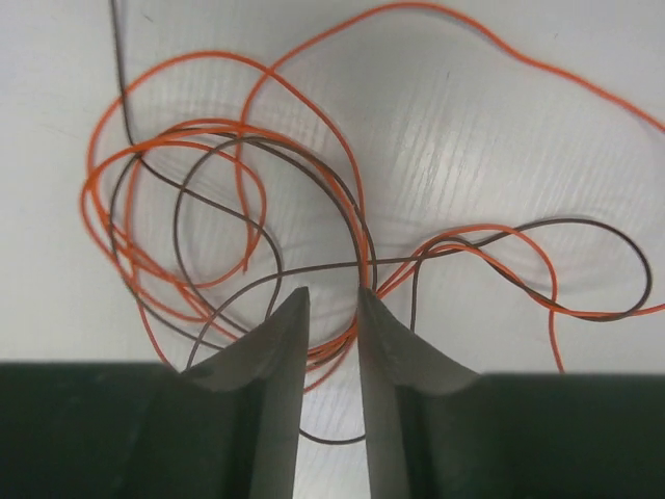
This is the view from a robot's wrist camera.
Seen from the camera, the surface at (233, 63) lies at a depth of 6.3 inches.
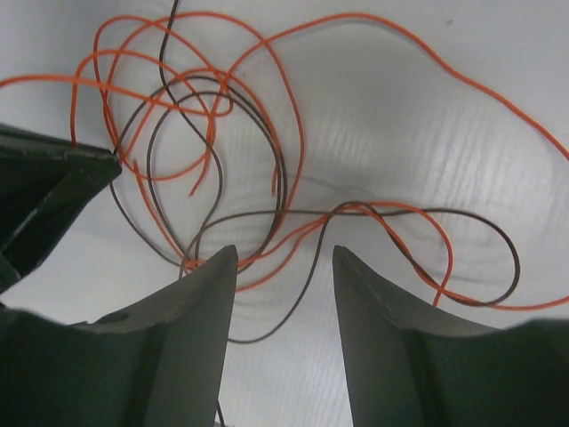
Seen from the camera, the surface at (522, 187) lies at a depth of 6.2 inches.
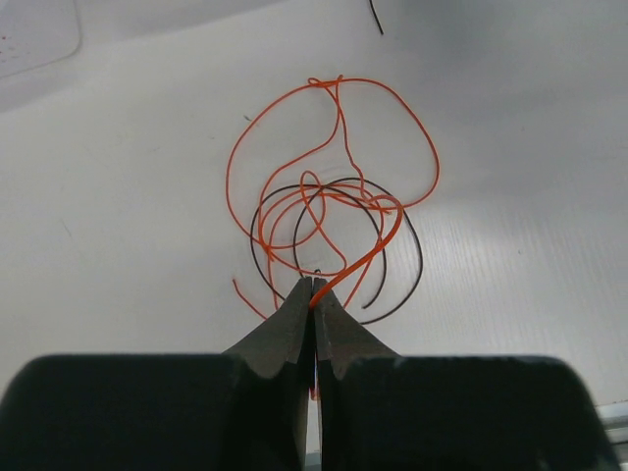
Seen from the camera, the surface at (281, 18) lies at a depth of 12.4 inches.
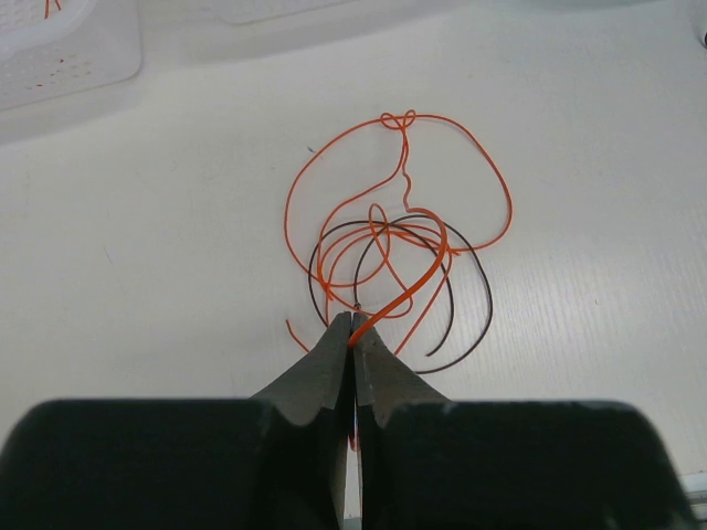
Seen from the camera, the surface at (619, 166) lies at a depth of 12.2 inches.
